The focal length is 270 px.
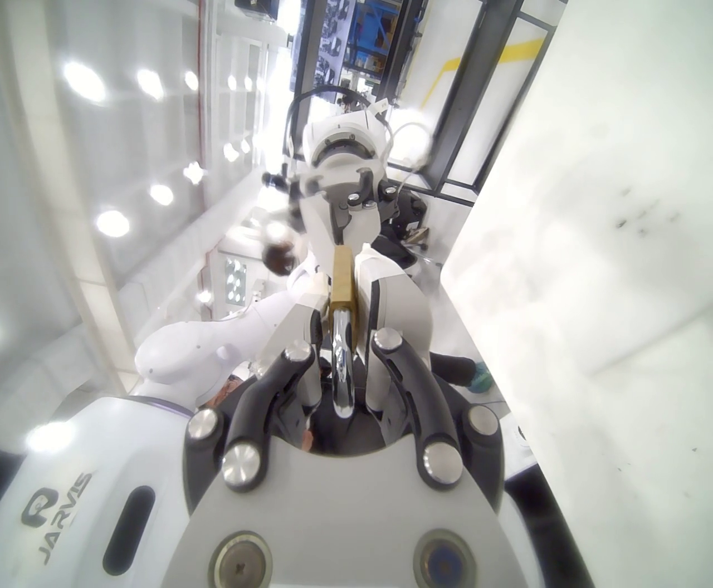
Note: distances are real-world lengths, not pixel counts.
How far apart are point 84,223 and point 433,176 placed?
146.83 inches

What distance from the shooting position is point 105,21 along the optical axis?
7.935ft

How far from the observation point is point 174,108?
144.78 inches

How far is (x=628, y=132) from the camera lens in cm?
25.1

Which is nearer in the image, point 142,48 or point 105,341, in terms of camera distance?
point 142,48

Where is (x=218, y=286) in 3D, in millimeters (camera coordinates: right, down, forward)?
(-2894, 48, 5686)

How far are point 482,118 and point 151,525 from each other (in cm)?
195.3

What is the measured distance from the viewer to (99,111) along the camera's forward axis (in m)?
2.709

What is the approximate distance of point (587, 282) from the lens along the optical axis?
10.86 inches

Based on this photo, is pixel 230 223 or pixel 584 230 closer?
pixel 584 230

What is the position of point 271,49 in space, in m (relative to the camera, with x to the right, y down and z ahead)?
(-1.352, -3.876, 4.195)

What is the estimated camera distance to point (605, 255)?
26.1 centimetres

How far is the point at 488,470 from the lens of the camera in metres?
0.064

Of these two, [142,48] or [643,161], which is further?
[142,48]

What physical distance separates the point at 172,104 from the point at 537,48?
4497 millimetres

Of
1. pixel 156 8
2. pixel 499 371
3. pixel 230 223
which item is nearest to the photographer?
pixel 499 371

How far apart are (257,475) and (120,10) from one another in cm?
466.0

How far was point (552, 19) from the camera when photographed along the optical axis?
0.992 m

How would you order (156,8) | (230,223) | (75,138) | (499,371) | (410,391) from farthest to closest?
(230,223) → (156,8) → (75,138) → (499,371) → (410,391)

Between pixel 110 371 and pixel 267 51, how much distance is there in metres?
5.667

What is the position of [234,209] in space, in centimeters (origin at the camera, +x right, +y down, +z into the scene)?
(-241.9, -152.4, 536.3)

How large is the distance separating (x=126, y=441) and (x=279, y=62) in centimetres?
576.5

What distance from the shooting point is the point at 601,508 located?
0.213 meters
